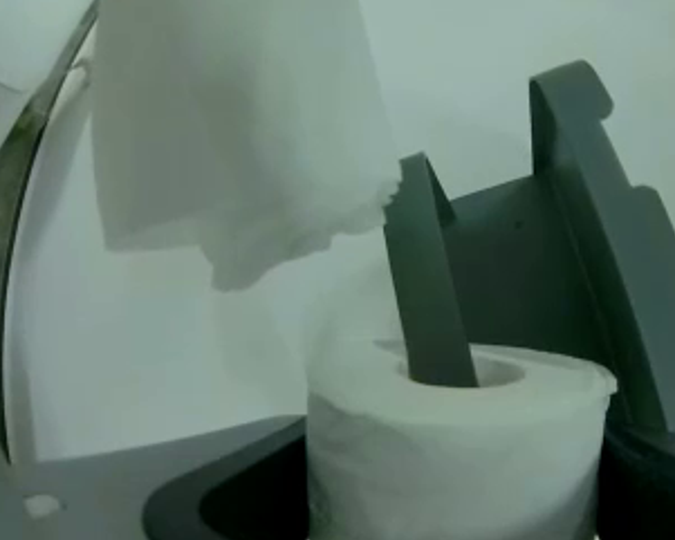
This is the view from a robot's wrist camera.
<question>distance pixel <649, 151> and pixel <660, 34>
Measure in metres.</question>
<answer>0.108 m</answer>
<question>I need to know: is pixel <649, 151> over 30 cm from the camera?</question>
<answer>no</answer>
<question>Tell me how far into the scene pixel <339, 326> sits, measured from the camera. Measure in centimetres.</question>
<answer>22.2 cm</answer>
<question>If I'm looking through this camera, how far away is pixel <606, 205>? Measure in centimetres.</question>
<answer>7.3 cm</answer>
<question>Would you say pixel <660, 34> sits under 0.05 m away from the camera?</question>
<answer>no</answer>
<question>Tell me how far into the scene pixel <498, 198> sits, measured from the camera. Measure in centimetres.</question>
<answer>18.0 cm</answer>
